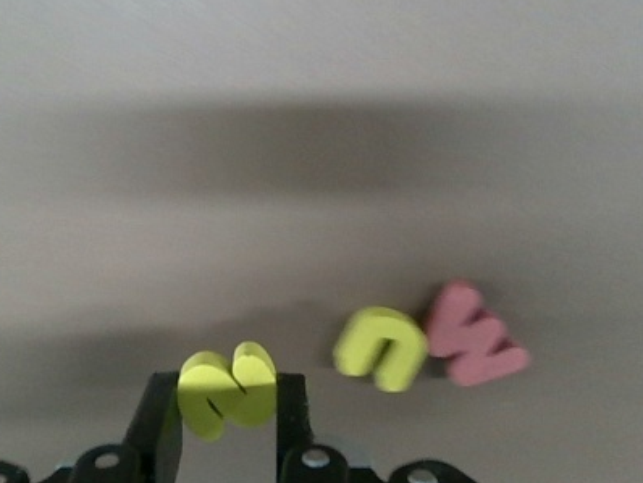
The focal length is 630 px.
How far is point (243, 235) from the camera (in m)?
0.202
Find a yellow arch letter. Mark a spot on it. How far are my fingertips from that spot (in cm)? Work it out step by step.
Where the fingertips would meet: pixel (225, 410), depth ~ 16.4 cm
Yellow arch letter: pixel (377, 348), depth ~ 20.6 cm
Forward = object depth - fingertip depth = 20.6 - 16.4 = 4.2 cm
Right of the fingertips ~ 4.7 cm
Down from the fingertips ~ -0.5 cm
Distance = sqrt(forward**2 + right**2 + down**2) = sqrt(4.2**2 + 4.7**2 + (-0.5)**2) = 6.3 cm
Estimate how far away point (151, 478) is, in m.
0.126
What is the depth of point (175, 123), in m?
0.194
